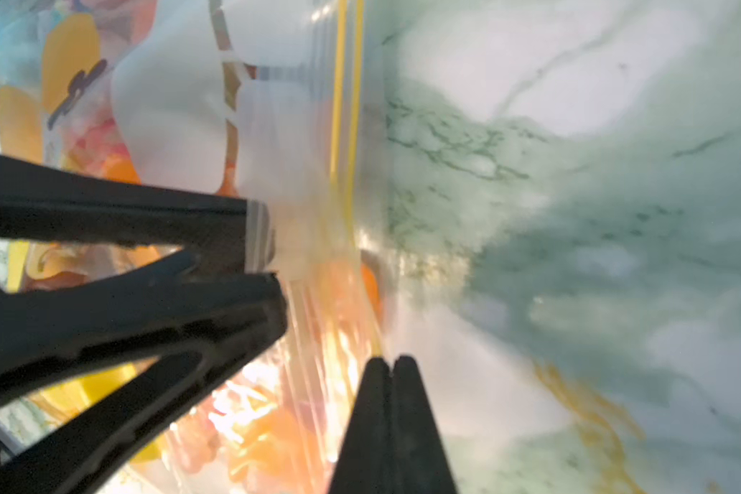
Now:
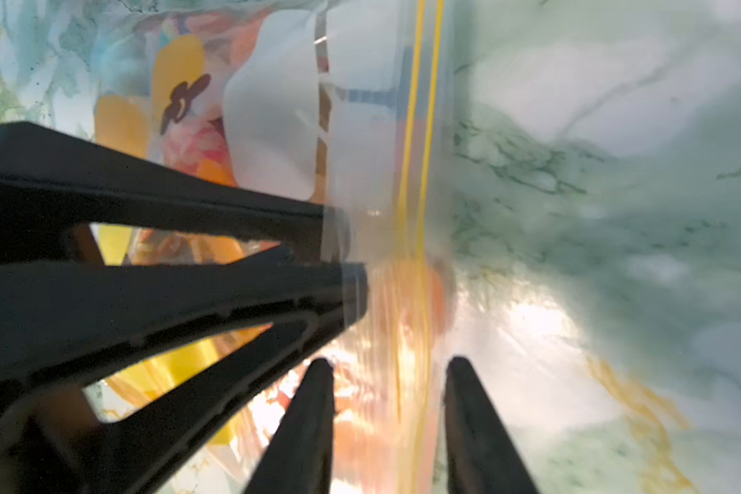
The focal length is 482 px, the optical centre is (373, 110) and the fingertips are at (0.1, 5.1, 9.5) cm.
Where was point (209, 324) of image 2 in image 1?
[49, 369]
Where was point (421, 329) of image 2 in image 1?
[355, 334]
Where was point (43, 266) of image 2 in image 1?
out of view
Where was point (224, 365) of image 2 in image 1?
[97, 412]
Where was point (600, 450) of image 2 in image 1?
[550, 461]
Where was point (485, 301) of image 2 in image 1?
[424, 301]
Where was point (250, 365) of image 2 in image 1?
[129, 409]
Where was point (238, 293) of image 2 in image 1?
[84, 328]
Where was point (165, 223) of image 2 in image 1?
[13, 232]
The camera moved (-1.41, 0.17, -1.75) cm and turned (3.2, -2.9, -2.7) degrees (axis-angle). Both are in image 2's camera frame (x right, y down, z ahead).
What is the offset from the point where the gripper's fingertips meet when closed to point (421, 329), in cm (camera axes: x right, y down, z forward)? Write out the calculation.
In image 1: (355, 334)
Lens distortion: small
Without the rotation = (355, 334) rotated by (-3.2, 2.9, 2.7) degrees = (368, 367)
Parallax in x = 368 − 421 = -53 px
Pixels from centre = 368 − 373 = -5 px
Depth = (focal length × move right − pixels from centre × move ahead) ÷ parallax = (482 × (-1.41) − (-5) × (-1.75)) ÷ (-53) = (-679.62 − 8.75) ÷ (-53) = -688.37 ÷ (-53) = 13.0 cm
Right of the camera ≈ 1.3 cm
Down from the camera ≈ 5.5 cm
From the fingertips = (right, down, depth) − fingertips = (1.3, 5.5, 13.0) − (0.1, 5.1, 9.5) = (1.2, 0.4, 3.5) cm
Between the fingers? no
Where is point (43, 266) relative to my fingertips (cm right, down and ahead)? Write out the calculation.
In image 1: out of view, so can't triangulate
Depth ≈ 8.2 cm
Right of the camera ≈ -5.7 cm
Down from the camera ≈ 2.5 cm
From the fingertips = (right, down, depth) − fingertips = (-5.7, 2.5, 8.2) − (0.1, 5.1, 9.5) = (-5.8, -2.6, -1.3) cm
Between the fingers? no
